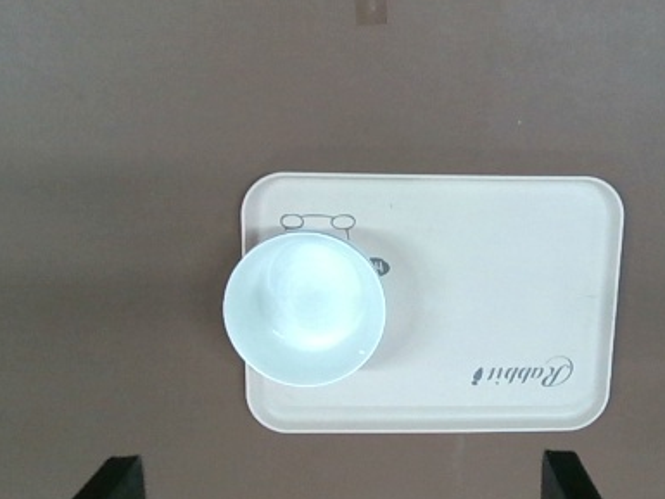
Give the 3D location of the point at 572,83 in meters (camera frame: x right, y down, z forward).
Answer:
(0.189, -0.131, 0.508)

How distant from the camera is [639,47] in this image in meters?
0.499

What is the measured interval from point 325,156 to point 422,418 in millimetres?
239

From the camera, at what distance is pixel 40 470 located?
23.80 inches

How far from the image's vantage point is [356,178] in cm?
53.2

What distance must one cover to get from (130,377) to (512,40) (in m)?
0.416

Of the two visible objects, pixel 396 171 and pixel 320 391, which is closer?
pixel 396 171

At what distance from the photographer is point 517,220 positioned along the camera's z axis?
1.752 feet

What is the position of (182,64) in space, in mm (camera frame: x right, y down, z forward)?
(-115, -142, 518)

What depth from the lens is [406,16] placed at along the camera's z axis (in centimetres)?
50.2

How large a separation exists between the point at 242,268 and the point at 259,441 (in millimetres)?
174

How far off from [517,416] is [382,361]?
0.418ft

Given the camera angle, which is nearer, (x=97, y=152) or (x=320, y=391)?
(x=97, y=152)

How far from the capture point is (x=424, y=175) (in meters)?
0.529

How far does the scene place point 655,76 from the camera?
0.503 m

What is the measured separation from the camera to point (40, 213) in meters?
0.551

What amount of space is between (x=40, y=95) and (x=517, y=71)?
37.0 cm

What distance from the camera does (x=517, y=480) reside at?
59.0 cm

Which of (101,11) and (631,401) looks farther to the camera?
(631,401)

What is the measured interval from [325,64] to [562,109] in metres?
0.190

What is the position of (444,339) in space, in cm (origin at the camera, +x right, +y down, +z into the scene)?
(9.5, 7.5, 56.1)
